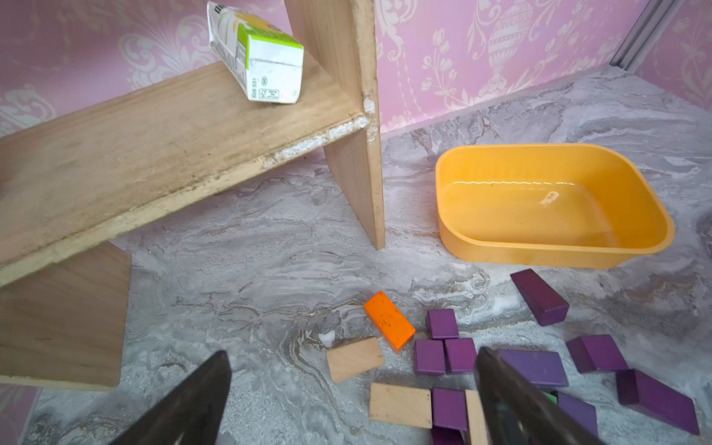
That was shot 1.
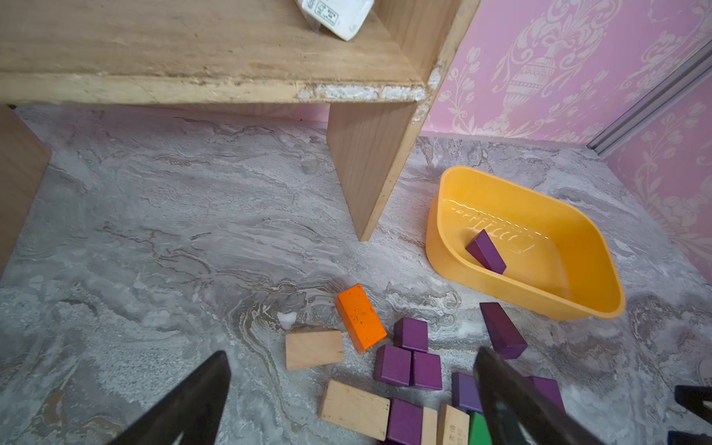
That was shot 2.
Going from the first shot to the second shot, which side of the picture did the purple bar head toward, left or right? Left
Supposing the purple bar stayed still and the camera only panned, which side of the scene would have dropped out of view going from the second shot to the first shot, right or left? Right
